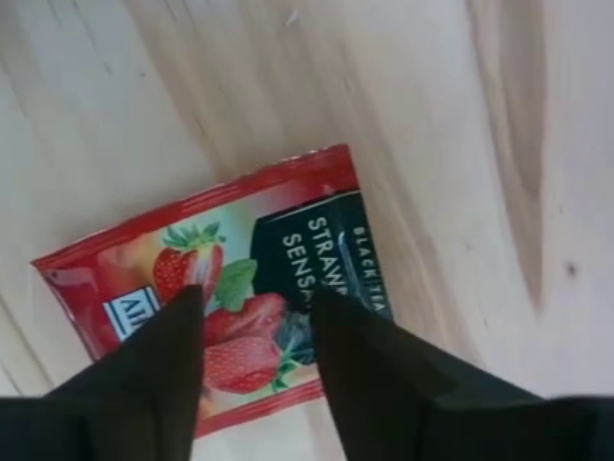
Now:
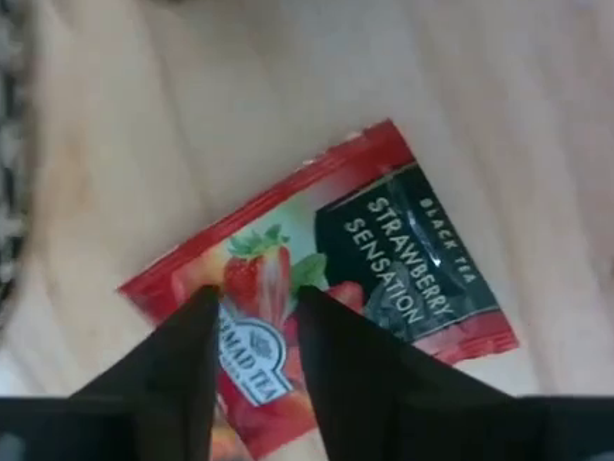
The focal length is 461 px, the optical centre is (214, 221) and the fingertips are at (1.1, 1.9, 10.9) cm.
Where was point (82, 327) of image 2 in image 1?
out of view
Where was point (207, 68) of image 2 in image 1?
out of view
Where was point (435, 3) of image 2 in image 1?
[160, 9]
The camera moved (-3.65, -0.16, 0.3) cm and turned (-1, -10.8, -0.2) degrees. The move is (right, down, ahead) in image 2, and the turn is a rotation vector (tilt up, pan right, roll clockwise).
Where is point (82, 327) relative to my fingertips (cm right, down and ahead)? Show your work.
In image 1: out of view, so can't triangulate
Depth by eye ≈ 12.1 cm
Right of the camera = (x - centre x) * depth / focal length = (82 - 214) * 12.1 / 461 = -3.5 cm
Down from the camera = (y - centre y) * depth / focal length = (327 - 221) * 12.1 / 461 = 2.8 cm
Offset = (right, down, depth) - fingertips = (-3.5, 2.8, 12.1) - (1.1, 1.9, 10.9) = (-4.6, 0.9, 1.2) cm
Would the fingertips close on that exact spot? maybe
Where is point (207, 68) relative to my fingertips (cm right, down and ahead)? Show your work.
In image 1: out of view, so can't triangulate
Depth by eye ≈ 9.9 cm
Right of the camera = (x - centre x) * depth / focal length = (207 - 214) * 9.9 / 461 = -0.2 cm
Down from the camera = (y - centre y) * depth / focal length = (68 - 221) * 9.9 / 461 = -3.3 cm
Offset = (right, down, depth) - fingertips = (-0.2, -3.3, 9.9) - (1.1, 1.9, 10.9) = (-1.3, -5.2, -1.0) cm
Would the fingertips close on that exact spot? no
